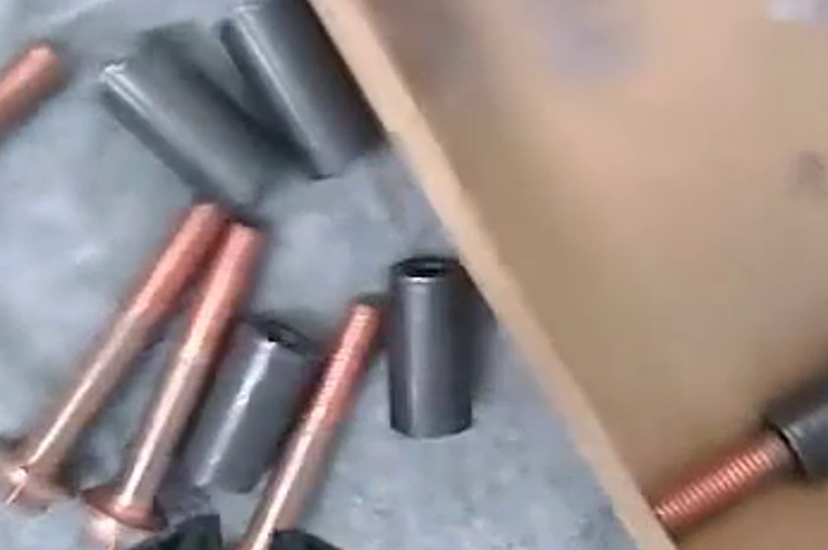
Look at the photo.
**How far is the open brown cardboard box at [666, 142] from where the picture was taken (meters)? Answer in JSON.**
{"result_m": 0.228}

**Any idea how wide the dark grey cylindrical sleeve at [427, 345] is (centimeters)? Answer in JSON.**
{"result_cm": 2.1}

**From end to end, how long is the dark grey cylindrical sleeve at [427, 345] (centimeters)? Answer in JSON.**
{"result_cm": 3.9}

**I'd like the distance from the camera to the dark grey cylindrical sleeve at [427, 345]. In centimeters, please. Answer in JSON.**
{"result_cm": 22.7}

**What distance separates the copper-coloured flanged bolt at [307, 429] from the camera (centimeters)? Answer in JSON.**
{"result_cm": 23.7}

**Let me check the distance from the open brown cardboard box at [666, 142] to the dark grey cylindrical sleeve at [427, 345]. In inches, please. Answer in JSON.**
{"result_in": 2.6}

